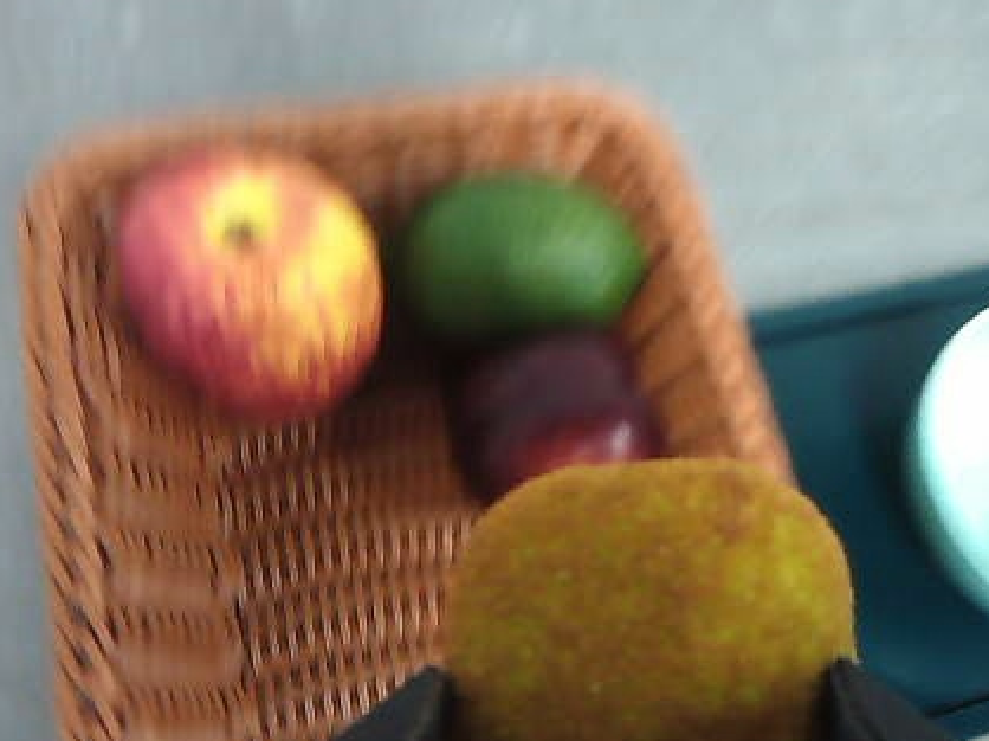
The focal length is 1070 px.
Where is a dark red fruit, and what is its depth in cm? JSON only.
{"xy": [552, 410], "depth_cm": 30.4}
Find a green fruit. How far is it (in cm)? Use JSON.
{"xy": [516, 254], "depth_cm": 32.4}
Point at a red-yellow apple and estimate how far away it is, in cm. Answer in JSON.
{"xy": [247, 280], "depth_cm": 28.9}
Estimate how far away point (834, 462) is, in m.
0.389
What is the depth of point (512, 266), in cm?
32.4
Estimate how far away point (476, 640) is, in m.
0.116
